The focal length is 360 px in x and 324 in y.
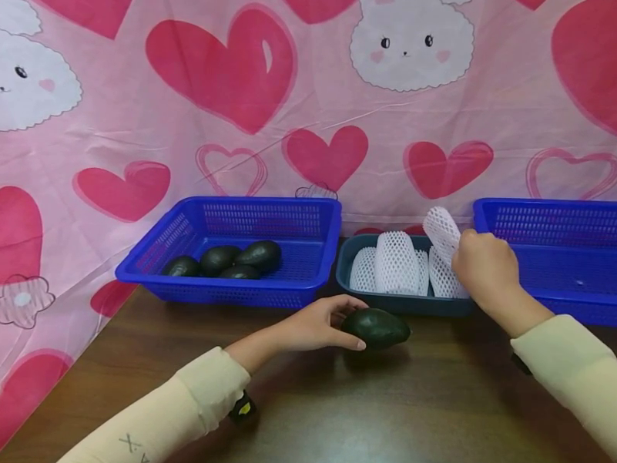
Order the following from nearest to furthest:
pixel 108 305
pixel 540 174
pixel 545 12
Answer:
pixel 545 12
pixel 540 174
pixel 108 305

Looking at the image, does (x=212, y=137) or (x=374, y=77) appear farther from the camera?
(x=212, y=137)

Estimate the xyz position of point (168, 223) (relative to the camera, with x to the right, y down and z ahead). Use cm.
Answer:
(-26.8, -1.8, 70.4)

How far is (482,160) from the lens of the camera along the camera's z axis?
1.993ft

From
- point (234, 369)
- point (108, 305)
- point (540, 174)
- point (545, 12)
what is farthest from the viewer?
point (108, 305)

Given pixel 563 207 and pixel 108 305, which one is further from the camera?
pixel 108 305

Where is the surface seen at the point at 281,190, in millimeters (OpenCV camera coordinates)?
(-55, -95, 734)

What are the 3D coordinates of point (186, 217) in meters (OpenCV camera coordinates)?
(-0.254, -0.034, 0.760)

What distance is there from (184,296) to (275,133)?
35.4cm

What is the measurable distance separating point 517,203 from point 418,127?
0.251 m

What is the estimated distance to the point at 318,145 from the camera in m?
0.638

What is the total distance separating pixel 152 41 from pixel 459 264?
0.565 m

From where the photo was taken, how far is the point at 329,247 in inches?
23.43

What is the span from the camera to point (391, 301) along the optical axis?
578 mm

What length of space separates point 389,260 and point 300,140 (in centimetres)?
28.5

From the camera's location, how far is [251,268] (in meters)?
0.658

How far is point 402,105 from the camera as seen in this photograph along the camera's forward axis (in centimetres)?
56.0

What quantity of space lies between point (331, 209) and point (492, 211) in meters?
0.304

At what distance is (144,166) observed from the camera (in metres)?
0.656

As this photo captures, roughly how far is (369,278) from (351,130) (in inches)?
11.20

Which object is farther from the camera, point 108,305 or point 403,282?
point 108,305

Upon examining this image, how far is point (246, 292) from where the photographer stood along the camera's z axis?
0.591 m

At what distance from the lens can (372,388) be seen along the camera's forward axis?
0.499m
